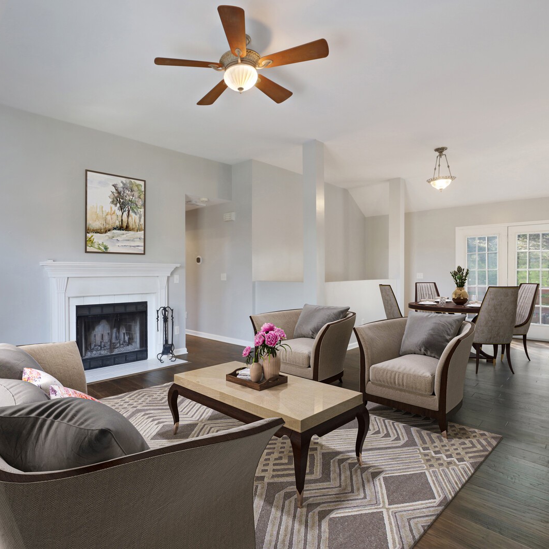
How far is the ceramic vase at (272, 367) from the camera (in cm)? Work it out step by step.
Edges: (271, 355), (271, 380)
True size ≈ 15.9 cm
Size in pixels = 380 - 355 = 25 px
Focal length ≈ 370 px
Depth = focal length × true size / size in pixels = 370 × 15.9 / 25 = 235.3 cm
